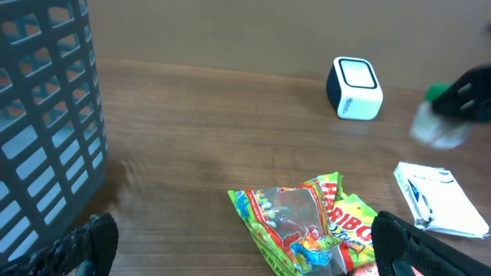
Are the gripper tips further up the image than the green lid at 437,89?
No
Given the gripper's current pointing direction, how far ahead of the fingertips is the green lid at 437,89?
28.3 cm
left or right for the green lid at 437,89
Right
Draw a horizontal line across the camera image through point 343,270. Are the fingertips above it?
Yes
